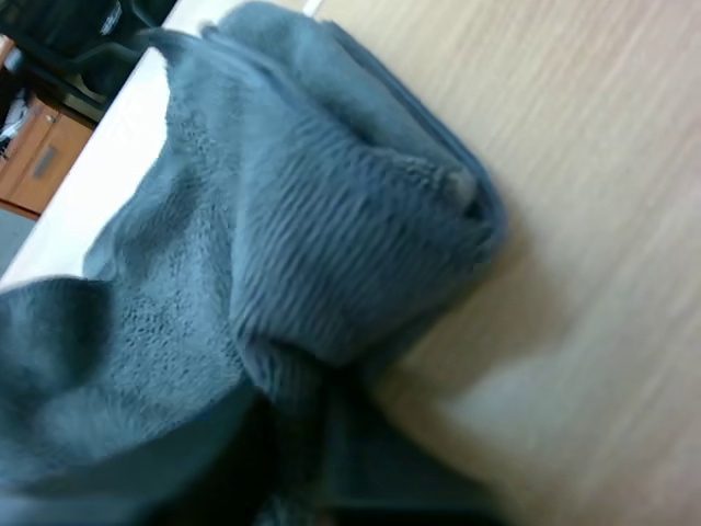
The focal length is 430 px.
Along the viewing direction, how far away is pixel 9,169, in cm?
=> approximately 158.3 cm
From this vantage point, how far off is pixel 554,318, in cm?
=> approximately 9.5 cm
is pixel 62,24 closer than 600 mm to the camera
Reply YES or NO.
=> NO
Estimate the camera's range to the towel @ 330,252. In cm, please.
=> approximately 10.4 cm
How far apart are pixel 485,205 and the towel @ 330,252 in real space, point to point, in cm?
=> approximately 4.0 cm
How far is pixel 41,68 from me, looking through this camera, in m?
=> approximately 1.522 m
